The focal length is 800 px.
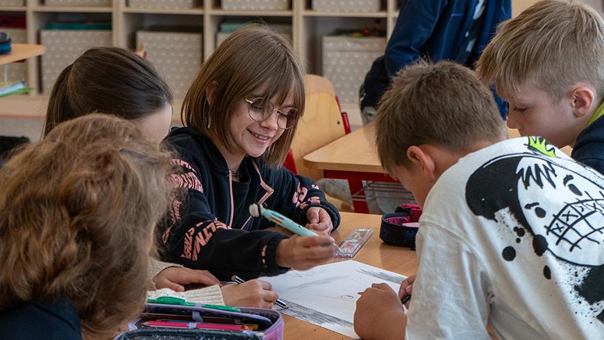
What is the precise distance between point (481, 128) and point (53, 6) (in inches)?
183

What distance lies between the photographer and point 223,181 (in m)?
1.76

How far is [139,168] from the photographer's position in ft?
2.99

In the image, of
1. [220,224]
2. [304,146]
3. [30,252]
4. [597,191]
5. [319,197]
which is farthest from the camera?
[304,146]

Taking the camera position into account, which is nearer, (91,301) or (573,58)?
(91,301)

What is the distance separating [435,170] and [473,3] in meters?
2.25

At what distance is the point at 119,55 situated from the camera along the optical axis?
5.25ft

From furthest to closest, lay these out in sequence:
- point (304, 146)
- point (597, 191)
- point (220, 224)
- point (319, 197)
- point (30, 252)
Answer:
1. point (304, 146)
2. point (319, 197)
3. point (220, 224)
4. point (597, 191)
5. point (30, 252)

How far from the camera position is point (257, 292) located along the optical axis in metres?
1.34

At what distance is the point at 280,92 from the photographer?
177 centimetres

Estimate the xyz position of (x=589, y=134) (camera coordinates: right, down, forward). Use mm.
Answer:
(556, -68, 1547)

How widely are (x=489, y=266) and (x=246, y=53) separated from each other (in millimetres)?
931

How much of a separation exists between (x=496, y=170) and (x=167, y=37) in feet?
14.6

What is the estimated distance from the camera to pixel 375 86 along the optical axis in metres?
3.35

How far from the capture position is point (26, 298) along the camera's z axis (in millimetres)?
870

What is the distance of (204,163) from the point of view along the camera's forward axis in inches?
67.4

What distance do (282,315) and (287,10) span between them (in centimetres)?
399

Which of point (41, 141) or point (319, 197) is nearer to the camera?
point (41, 141)

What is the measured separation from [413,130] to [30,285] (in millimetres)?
535

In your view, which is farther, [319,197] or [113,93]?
[319,197]

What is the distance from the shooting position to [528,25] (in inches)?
64.8

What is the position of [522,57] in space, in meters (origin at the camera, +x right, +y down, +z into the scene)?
(0.45, -0.23, 1.63)

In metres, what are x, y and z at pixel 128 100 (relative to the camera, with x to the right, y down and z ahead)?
(-0.34, -0.14, 1.56)
